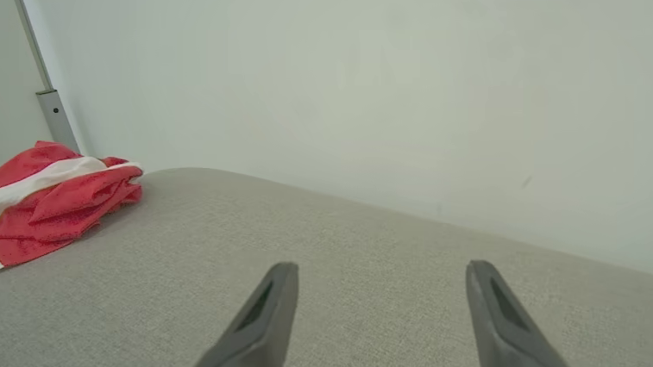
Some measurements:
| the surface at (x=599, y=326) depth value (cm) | 24.6 |
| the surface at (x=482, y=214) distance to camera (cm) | 55.1 |
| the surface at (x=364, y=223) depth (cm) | 40.4 |
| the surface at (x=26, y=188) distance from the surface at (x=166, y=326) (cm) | 22.2 |
